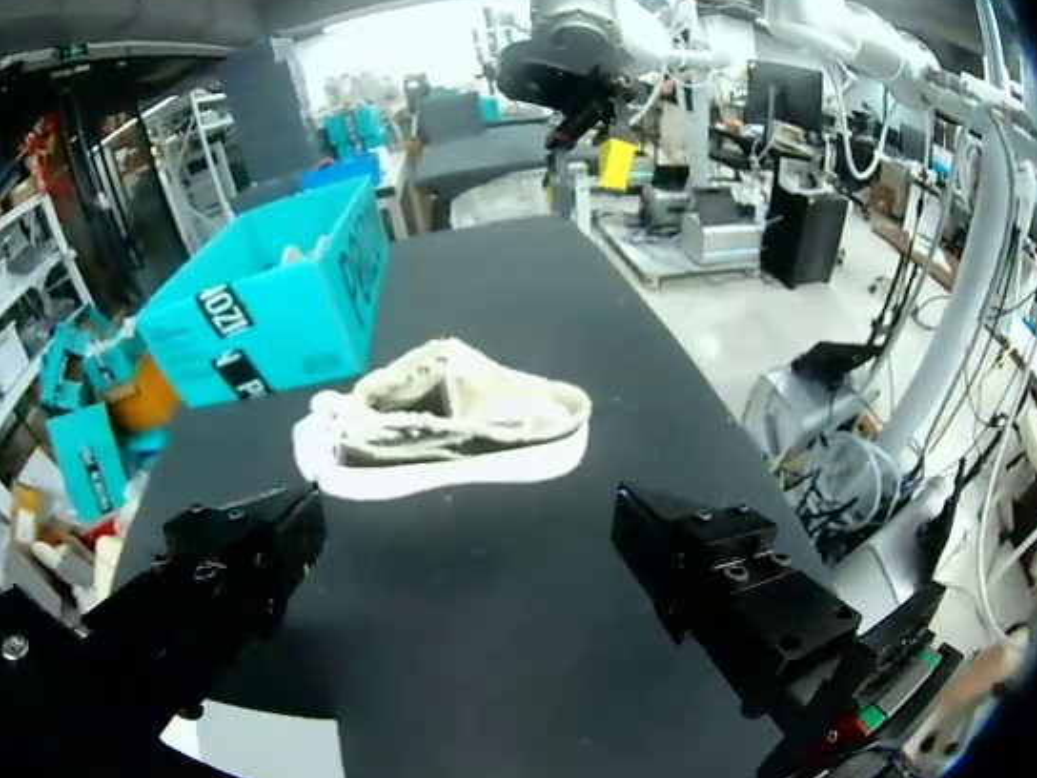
I need to know which is nearer the camera, the sneaker at (399,439) or the teal cardboard shoebox.
=> sneaker
Edge to edge, how wide is the sneaker at (399,439)? Give it in m.
=> 0.120
I want to know how far the teal cardboard shoebox at (271,309) is from the sneaker at (399,439). Give it in m.
=> 0.224
